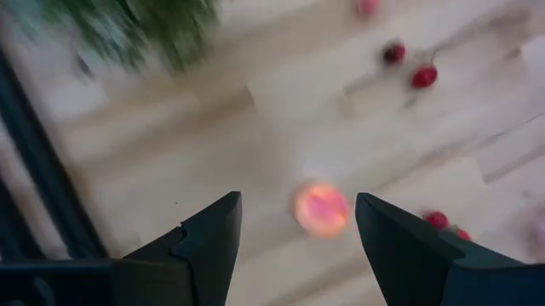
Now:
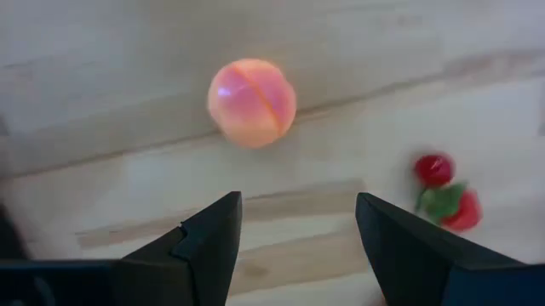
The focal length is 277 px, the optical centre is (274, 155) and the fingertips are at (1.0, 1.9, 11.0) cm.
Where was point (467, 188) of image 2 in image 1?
[459, 229]
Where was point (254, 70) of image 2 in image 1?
[324, 193]
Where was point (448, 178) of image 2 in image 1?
[446, 225]
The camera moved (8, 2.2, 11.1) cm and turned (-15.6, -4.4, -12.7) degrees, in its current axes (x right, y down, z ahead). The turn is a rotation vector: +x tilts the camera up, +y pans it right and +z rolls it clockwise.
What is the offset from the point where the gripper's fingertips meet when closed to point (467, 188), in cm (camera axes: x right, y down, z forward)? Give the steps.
Match in image 1: (459, 229)
Lens distortion: small
Corrected for the turn = (459, 229) rotated by (15.6, 4.4, 12.7) degrees = (467, 195)
Shift in y = 195 - 188 = 7 px, too small to triangulate
Depth ≈ 21.6 cm
Right of the camera ≈ 15.3 cm
Down from the camera ≈ 2.6 cm
Offset = (right, down, depth) - fingertips = (15.3, 2.6, 21.6) - (1.0, 1.9, 11.0) = (14.3, 0.7, 10.6) cm
Between the fingers? no
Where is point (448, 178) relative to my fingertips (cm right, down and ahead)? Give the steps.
Match in image 1: (446, 225)
Lens distortion: small, but the parallax is too slight for a reliable depth
Depth ≈ 20.6 cm
Right of the camera ≈ 13.1 cm
Down from the camera ≈ 1.7 cm
Offset = (right, down, depth) - fingertips = (13.1, 1.7, 20.6) - (1.0, 1.9, 11.0) = (12.1, -0.2, 9.6) cm
Between the fingers? no
